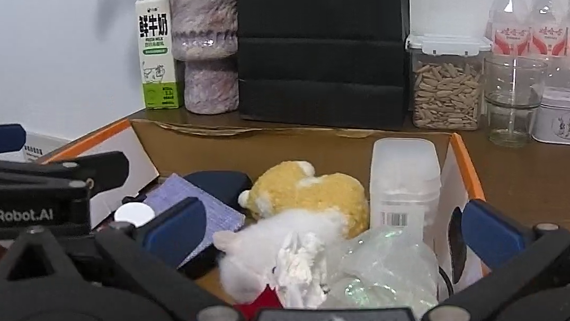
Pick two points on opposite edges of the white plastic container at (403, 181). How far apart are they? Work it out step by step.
True size ~ 4.4 cm
Edge pixels: (369, 186), (440, 190)
Size in pixels = sqrt((440 - 369)**2 + (190 - 186)**2) = 71 px
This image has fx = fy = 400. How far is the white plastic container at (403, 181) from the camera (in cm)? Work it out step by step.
Distance from the camera = focal length * true size / size in pixels = 400 * 4.4 / 71 = 24.8 cm
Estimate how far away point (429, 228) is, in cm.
23.6
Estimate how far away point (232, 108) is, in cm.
67.1
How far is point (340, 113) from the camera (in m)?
0.579
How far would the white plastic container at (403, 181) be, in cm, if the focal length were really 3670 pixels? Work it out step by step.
Distance from the camera = focal length * true size / size in pixels = 3670 * 4.4 / 71 = 227.4 cm
